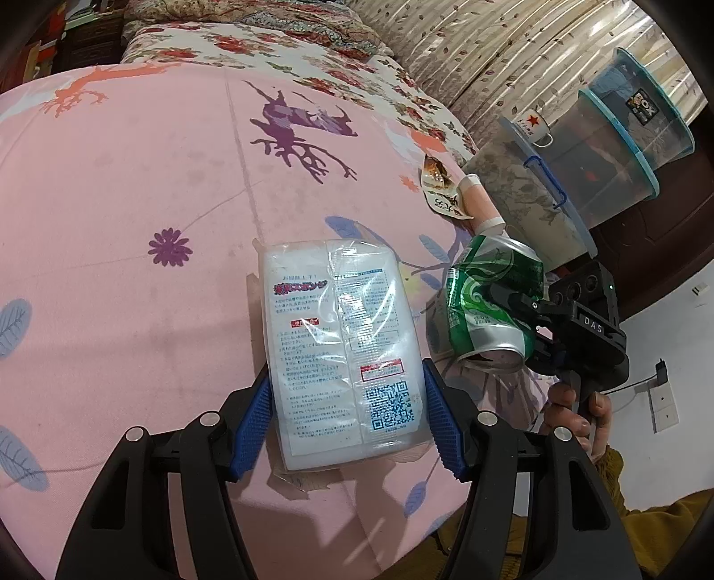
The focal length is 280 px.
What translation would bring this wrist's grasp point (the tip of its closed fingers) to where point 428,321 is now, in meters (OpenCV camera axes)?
(0.065, -0.017, 0.090)

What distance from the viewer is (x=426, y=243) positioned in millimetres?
277

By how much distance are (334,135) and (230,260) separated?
0.241 metres

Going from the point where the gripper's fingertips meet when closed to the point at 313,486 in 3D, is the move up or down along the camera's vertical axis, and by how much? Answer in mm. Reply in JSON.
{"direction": "down", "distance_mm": 61}

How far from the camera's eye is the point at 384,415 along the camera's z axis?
0.101 meters

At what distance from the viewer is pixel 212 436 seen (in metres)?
0.066

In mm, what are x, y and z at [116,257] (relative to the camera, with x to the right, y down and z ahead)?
(-126, -23, 107)

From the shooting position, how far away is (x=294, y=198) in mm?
199

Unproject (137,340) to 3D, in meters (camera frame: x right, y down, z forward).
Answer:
(-0.101, 0.019, 0.100)

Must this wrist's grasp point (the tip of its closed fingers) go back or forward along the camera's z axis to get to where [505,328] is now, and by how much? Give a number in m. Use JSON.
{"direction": "forward", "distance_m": 0.038}

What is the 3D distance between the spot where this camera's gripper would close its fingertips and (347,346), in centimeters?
2.7

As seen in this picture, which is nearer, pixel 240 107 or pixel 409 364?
pixel 409 364

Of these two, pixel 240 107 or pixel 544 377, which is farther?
pixel 544 377

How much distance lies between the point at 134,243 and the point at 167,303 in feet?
0.141

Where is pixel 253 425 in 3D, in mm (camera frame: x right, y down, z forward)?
(-32, 42, 80)

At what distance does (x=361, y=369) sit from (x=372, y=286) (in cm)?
3.7

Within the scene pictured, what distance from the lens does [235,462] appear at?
6.1cm

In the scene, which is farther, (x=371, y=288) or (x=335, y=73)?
(x=335, y=73)

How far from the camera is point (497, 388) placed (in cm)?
24.2

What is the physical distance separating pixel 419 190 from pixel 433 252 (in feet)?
0.386

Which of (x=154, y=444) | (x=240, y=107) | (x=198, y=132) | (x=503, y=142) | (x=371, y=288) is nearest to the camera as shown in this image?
(x=154, y=444)

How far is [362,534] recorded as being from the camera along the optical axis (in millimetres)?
115

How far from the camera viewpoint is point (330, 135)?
290mm

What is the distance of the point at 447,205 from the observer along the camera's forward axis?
35.4 cm

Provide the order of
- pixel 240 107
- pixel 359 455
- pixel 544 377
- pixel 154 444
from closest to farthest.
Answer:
pixel 154 444 < pixel 359 455 < pixel 240 107 < pixel 544 377

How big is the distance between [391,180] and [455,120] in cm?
121.7

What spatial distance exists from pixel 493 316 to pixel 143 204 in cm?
24.7
